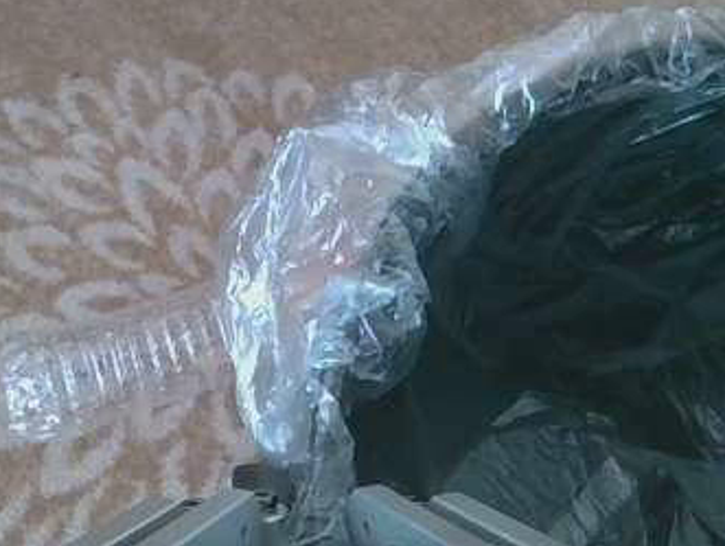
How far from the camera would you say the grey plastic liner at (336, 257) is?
Its depth is about 6.8 inches.
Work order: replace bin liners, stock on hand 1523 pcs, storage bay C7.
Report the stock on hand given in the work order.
1523 pcs
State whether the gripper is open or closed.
The gripper is open.
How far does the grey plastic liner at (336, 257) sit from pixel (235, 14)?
~23.6 inches
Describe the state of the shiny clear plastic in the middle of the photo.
Crumpled and wrinkled
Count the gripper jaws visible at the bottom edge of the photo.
There are two gripper jaws visible.
